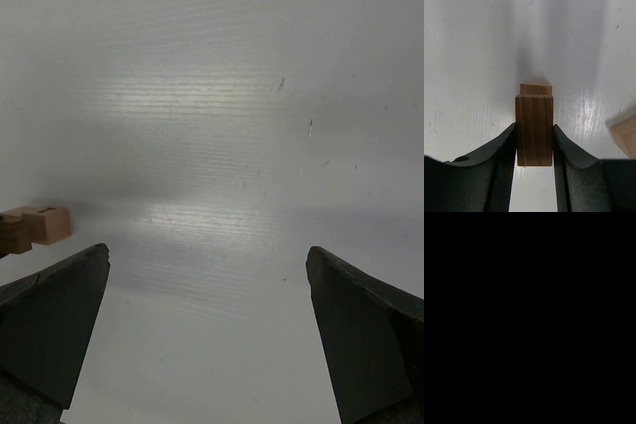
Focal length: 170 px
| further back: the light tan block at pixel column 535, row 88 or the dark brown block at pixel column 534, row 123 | the light tan block |
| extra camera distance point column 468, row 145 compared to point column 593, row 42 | 3.3 centimeters |
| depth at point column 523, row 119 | 13.8 centimeters |
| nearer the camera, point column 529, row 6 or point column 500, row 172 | point column 500, row 172 |
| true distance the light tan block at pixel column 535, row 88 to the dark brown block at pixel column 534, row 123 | 3.9 centimeters |
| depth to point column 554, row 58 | 17.9 centimeters |
